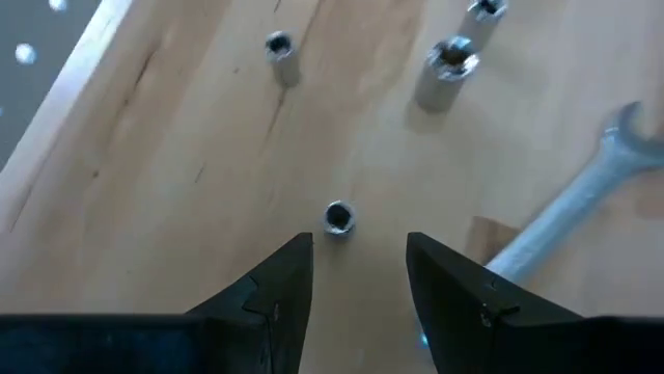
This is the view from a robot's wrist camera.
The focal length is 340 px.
Depth estimate for the surface at column 221, row 260, please.
Answer: 128 mm
Depth estimate for the surface at column 142, row 191, please.
Answer: 136 mm
Depth estimate for the surface at column 549, row 57, please.
Answer: 141 mm
Depth estimate for the surface at column 474, row 166, please.
Answer: 132 mm
Depth estimate for the surface at column 218, row 284, please.
Answer: 127 mm
Depth estimate for the surface at column 160, row 210, please.
Answer: 134 mm
Camera distance of the surface at column 206, row 75?
Answer: 147 mm
In the actual world, the surface at column 221, row 260 is how far from the surface at column 142, row 191?
Answer: 44 mm
